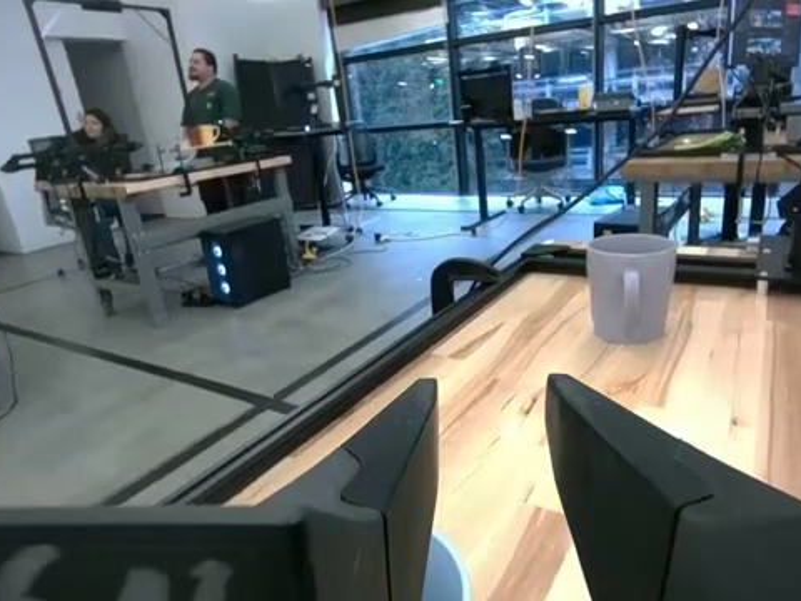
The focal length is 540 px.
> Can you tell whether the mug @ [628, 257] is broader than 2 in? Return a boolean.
true
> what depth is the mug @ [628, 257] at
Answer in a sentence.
The mug @ [628, 257] sits 21.1 in from the camera.
